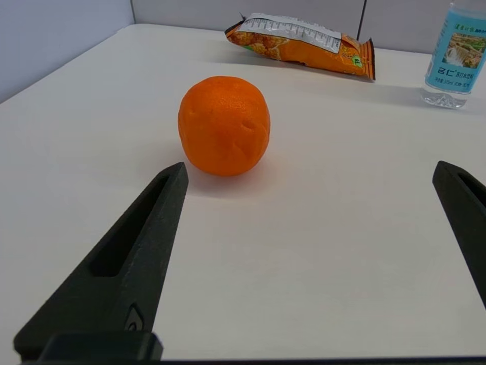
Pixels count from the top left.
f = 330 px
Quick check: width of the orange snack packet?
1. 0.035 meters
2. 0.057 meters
2. 0.057 meters
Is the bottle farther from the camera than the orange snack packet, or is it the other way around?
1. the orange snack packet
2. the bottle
1. the orange snack packet
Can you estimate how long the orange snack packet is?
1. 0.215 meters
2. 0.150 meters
1. 0.215 meters
